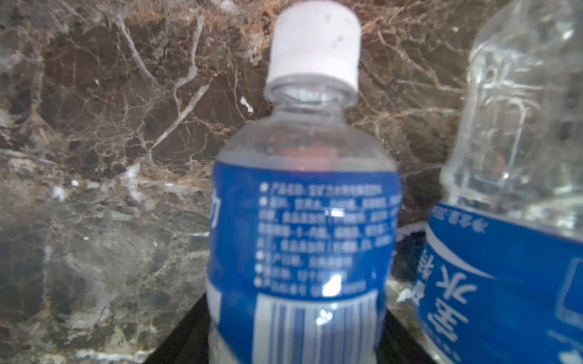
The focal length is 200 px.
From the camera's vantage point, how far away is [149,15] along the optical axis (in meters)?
0.110

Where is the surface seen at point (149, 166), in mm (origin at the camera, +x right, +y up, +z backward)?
(-74, 5, -112)

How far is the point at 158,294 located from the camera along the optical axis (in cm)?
11.3

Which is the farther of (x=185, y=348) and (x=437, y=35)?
(x=437, y=35)

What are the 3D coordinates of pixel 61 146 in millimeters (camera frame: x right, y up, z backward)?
(-125, 15, -114)

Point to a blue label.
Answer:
(303, 227)

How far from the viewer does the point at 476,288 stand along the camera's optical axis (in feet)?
0.200

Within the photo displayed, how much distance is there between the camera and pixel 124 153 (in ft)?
0.369

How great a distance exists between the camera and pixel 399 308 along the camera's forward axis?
10.8 cm

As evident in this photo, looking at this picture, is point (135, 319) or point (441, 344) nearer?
point (441, 344)

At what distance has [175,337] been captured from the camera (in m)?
0.063

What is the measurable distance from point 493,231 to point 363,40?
0.312ft

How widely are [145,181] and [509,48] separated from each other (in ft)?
0.659

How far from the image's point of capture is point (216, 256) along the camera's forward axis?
0.066 meters

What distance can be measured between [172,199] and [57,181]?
0.067m

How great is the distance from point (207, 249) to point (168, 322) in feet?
0.146

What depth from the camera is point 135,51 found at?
111 millimetres
